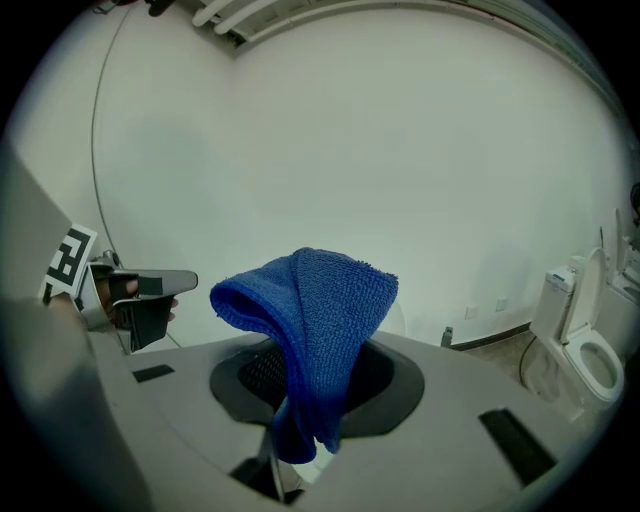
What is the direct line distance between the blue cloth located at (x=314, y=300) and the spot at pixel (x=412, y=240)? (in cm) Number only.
74.1

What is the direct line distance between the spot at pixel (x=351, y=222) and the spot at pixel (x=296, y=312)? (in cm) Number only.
69.1

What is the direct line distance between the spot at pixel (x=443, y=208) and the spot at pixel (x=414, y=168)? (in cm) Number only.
22.9

